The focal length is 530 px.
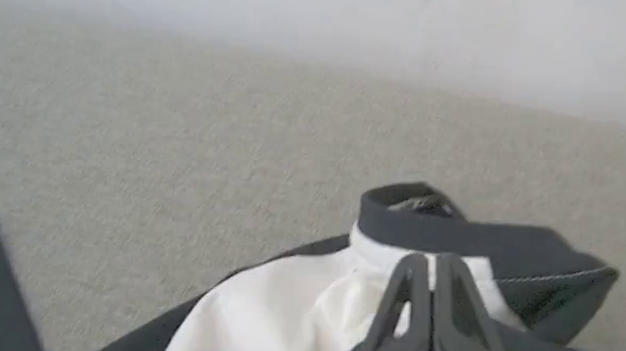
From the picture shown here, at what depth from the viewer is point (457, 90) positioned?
1.576 feet

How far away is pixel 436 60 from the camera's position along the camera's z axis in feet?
1.53

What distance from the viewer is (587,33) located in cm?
38.9

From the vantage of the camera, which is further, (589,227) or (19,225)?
(19,225)

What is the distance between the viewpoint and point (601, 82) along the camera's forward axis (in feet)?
1.36

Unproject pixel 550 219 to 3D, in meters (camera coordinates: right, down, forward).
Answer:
(0.129, 0.024, 0.273)

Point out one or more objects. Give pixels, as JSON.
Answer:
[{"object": "collar", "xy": [488, 239]}]

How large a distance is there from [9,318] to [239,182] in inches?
4.67

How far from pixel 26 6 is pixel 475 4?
0.48 m

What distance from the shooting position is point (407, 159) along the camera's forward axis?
0.31 m

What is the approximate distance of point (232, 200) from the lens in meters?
0.30

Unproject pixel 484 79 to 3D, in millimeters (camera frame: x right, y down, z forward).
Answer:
(152, -88, 461)

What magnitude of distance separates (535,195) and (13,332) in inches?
10.27

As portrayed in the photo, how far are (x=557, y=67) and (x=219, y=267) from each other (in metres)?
0.32

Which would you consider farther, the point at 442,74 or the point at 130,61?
the point at 442,74

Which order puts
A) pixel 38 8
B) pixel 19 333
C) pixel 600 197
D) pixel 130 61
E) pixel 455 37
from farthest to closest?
pixel 38 8 → pixel 455 37 → pixel 130 61 → pixel 600 197 → pixel 19 333

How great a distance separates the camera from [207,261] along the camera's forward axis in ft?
0.89

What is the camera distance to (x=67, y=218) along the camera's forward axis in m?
0.30
